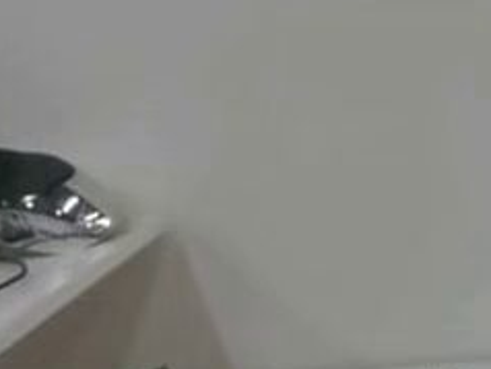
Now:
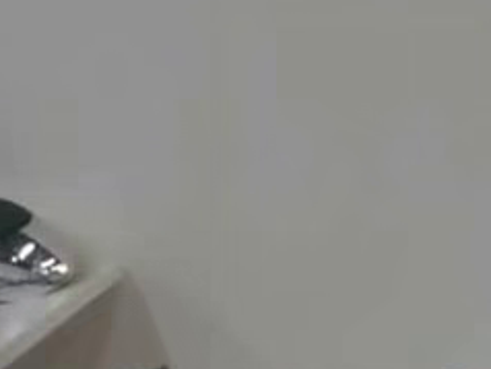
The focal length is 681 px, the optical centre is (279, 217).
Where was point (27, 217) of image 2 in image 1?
[70, 171]
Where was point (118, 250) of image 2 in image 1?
[159, 205]
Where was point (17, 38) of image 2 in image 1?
out of view
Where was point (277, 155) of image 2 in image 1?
[317, 109]
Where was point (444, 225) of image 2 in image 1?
[486, 179]
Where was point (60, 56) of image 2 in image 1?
[101, 11]
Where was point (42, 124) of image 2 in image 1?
[83, 80]
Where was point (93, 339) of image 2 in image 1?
[135, 292]
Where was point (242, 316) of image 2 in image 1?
[282, 270]
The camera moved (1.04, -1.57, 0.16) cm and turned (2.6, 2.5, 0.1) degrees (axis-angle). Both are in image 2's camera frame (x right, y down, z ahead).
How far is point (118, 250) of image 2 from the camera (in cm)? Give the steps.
Same point in image 1: (159, 205)
Lens distortion: small
With the camera's turn undone = (159, 205) rotated by (-2.6, -2.5, -0.1) degrees = (128, 236)
Shift in y = 236 - 250 = -14 px
Pixels from centre = 236 - 217 = 19 px
Depth = (focal length * move down - pixels from centre * move ahead) / shift = (681 * (-1.57) - 19 * 0.16) / (-14) = (-1069.17 - 3.04) / (-14) = -1072.21 / (-14) = 76.6 cm
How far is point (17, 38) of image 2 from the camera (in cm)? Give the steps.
Same point in image 1: out of view, so can't triangulate
Depth by eye ~ 72.4 cm
